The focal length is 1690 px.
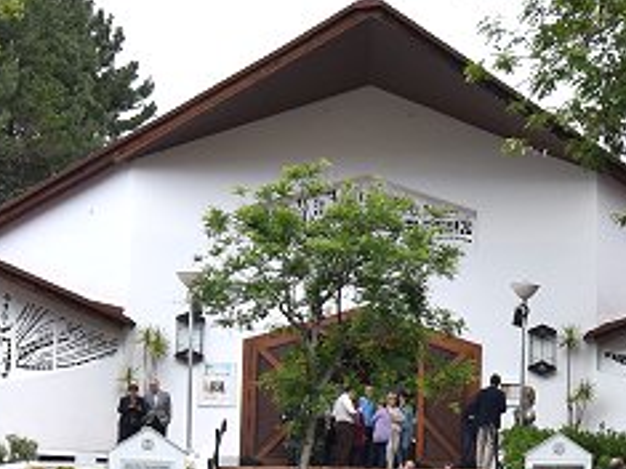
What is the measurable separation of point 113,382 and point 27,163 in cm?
2197

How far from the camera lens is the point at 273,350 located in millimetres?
33240

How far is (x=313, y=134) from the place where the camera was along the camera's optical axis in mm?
33751

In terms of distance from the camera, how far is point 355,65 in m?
33.0

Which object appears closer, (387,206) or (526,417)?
(387,206)

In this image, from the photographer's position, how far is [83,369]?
32.9 m

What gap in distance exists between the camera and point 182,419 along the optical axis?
3297 centimetres

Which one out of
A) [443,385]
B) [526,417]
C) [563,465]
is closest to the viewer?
[443,385]

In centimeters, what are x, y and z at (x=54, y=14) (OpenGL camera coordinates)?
(-848, 721, -5567)

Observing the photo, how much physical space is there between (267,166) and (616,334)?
7.61 m

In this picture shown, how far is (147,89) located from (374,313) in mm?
42395

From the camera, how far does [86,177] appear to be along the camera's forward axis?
34282mm

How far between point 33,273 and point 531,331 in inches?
396

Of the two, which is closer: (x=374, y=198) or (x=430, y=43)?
(x=374, y=198)

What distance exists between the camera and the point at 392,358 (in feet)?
62.1

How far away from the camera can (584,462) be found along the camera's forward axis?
25.6 meters

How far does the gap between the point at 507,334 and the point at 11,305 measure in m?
9.73

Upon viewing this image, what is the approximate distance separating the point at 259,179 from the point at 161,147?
2.06 metres

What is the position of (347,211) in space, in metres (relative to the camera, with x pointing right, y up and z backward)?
(0.38, 0.25, -18.83)

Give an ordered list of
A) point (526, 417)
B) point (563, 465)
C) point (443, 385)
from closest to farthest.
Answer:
point (443, 385) → point (563, 465) → point (526, 417)

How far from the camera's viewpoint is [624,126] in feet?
86.2

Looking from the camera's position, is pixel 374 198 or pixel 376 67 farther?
pixel 376 67

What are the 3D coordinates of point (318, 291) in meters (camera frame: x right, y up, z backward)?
(0.06, -0.64, -18.85)
